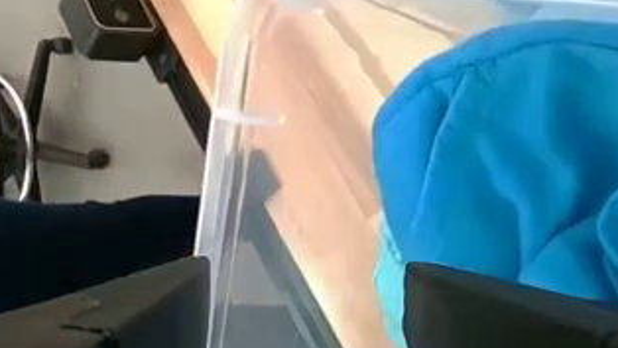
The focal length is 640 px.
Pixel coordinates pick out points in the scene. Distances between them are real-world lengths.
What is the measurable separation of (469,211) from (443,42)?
146mm

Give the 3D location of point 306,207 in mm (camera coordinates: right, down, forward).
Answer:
(-3, 18, 353)

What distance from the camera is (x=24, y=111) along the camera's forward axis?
1.88 meters

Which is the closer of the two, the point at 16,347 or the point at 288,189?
the point at 16,347

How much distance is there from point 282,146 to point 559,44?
0.731 ft

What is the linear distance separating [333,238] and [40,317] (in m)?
0.28

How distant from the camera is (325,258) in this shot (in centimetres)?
34.8

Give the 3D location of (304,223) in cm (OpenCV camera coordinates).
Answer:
(-0.4, 2.7, 35.5)

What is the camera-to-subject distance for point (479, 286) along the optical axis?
3.46 inches

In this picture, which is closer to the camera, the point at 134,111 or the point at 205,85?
the point at 205,85

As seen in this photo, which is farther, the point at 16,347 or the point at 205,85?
the point at 205,85

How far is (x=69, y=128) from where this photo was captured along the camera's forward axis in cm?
191.4

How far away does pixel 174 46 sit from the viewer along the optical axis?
0.40 meters

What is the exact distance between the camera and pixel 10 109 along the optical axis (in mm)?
1956

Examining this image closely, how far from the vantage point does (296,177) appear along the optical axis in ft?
1.17

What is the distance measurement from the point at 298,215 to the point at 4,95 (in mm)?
1916

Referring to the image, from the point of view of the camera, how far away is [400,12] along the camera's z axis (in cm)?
30.8

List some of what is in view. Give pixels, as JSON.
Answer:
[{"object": "clear tub", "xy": [266, 58]}]
